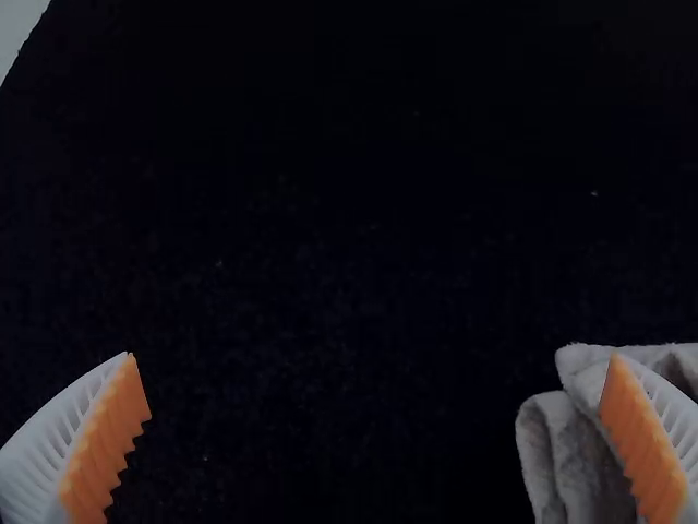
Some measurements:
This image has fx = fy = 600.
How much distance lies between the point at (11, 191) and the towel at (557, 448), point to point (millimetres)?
The distance is about 255 mm.
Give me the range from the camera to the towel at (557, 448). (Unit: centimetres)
Around 18.4 cm.
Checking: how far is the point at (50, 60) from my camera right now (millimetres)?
Close to 279 mm.
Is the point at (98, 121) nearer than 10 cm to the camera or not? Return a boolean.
False
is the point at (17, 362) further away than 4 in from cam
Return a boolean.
True
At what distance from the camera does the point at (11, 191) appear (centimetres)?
Maybe 22.8 cm.
